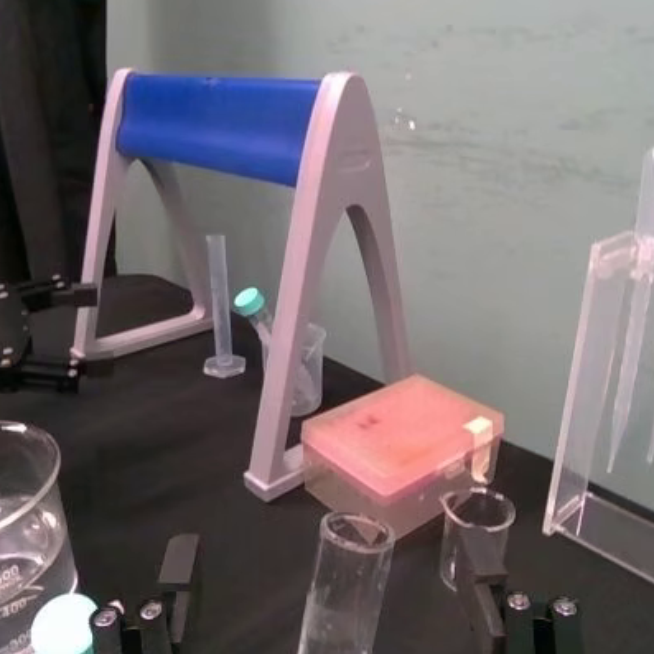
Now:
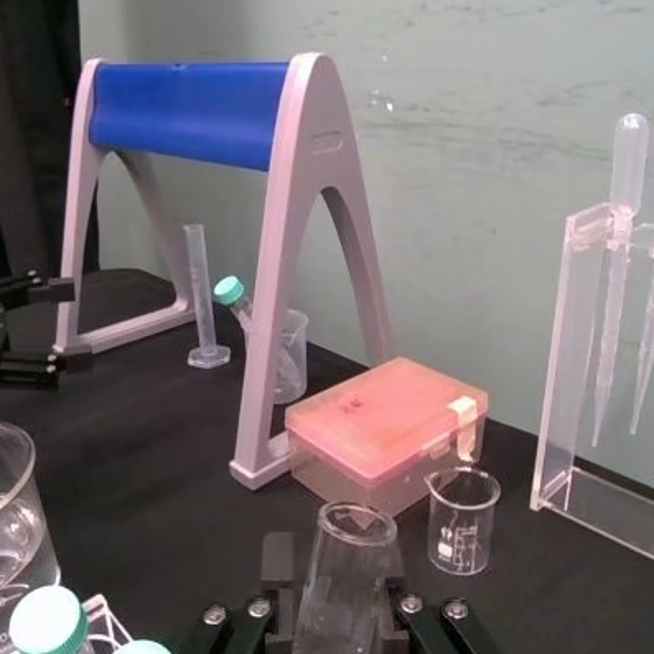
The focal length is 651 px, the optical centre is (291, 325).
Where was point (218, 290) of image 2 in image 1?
[238, 301]
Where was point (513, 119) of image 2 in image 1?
[535, 142]
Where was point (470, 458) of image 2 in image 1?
[483, 479]
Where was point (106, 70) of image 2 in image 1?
[136, 79]
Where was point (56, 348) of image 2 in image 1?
[75, 352]
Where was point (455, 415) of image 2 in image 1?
[471, 436]
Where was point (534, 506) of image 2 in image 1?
[547, 530]
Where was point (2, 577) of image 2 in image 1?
[23, 579]
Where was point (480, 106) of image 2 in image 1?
[502, 127]
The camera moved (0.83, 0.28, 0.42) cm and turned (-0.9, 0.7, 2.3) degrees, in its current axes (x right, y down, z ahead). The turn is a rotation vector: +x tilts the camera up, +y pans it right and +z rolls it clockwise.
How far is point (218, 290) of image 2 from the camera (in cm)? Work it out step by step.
Match in image 1: (238, 301)
Lens distortion: small
Without the rotation = (238, 301) rotated by (0.9, -0.7, -2.3) degrees = (229, 293)
Parallax in x = 229 - 218 = 11 px
Pixels from centre = 229 - 291 = -62 px
Depth = (focal length * move right - pixels from centre * move ahead) / parallax = (651 * 0.83 - (-62) * 0.42) / 11 = (540.33 - (-26.04)) / 11 = 566.37 / 11 = 51.5 cm
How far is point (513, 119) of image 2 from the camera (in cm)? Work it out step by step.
Match in image 1: (535, 142)
Lens distortion: small
Without the rotation = (535, 142) rotated by (0.9, -0.7, -2.3) degrees = (519, 122)
Parallax in x = 519 - 513 = 6 px, too small to triangulate
Depth ≈ 70.4 cm
